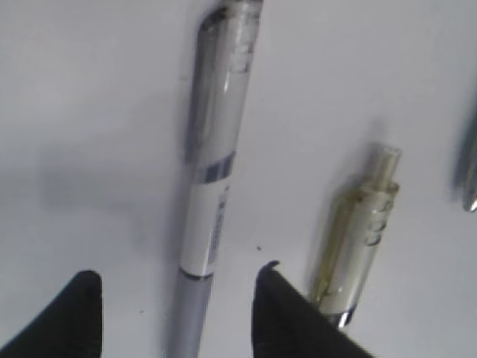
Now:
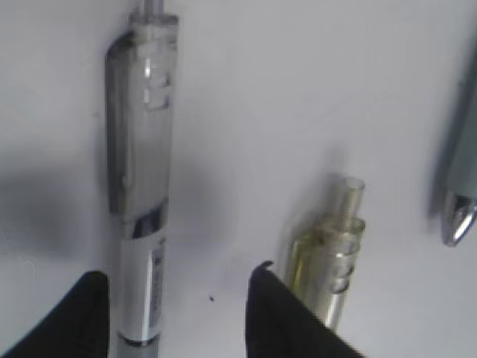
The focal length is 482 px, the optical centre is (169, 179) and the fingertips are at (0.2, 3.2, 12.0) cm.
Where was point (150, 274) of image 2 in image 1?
[214, 216]
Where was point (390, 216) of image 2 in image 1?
[420, 183]
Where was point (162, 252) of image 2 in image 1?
[225, 198]
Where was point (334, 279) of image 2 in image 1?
[368, 232]
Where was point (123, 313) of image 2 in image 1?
[186, 250]
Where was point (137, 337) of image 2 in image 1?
[197, 273]
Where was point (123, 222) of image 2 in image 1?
[195, 169]
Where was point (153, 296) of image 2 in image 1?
[214, 236]
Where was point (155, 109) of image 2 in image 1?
[236, 72]
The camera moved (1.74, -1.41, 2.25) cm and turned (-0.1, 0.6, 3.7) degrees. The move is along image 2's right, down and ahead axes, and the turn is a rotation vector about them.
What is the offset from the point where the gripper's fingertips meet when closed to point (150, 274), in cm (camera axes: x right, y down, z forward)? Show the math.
Match in image 1: (214, 216)
Lens distortion: small
With the camera's turn undone = (214, 216) rotated by (0.1, -0.6, -3.7) degrees = (211, 212)
Shift in y = 212 − 274 = -62 px
Pixels from centre = 212 − 179 = 33 px
Depth = (focal length × move down − pixels from centre × move ahead) ÷ shift = (482 × (-1.41) − 33 × 2.25) ÷ (-62) = (-679.62 − 74.25) ÷ (-62) = -753.87 ÷ (-62) = 12.2 cm
Right of the camera = (x − centre x) × depth ÷ focal length = (150 − 169) × 12.2 ÷ 482 = -0.5 cm
Down from the camera = (y − centre y) × depth ÷ focal length = (274 − 179) × 12.2 ÷ 482 = 2.4 cm
Offset = (right, down, depth) − fingertips = (-0.5, 2.4, 12.2) − (0.2, 3.2, 12.0) = (-0.7, -0.8, 0.2) cm
Between the fingers? yes
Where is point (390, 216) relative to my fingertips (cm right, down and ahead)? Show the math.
Match in image 1: (420, 183)
Lens distortion: small
With the camera's turn undone = (420, 183) rotated by (0.1, -0.6, -3.7) degrees = (413, 166)
Shift in y = 166 − 216 = -50 px
Pixels from centre = 166 − 179 = -13 px
Depth = (focal length × move down − pixels from centre × move ahead) ÷ shift = (482 × (-1.41) − (-13) × 2.25) ÷ (-50) = (-679.62 − (-29.25)) ÷ (-50) = -650.37 ÷ (-50) = 13.0 cm
Right of the camera = (x − centre x) × depth ÷ focal length = (390 − 169) × 13.0 ÷ 482 = 6.0 cm
Down from the camera = (y − centre y) × depth ÷ focal length = (216 − 179) × 13.0 ÷ 482 = 1.0 cm
Offset = (right, down, depth) − fingertips = (6.0, 1.0, 13.0) − (0.2, 3.2, 12.0) = (5.8, -2.2, 1.0) cm
Between the fingers? no
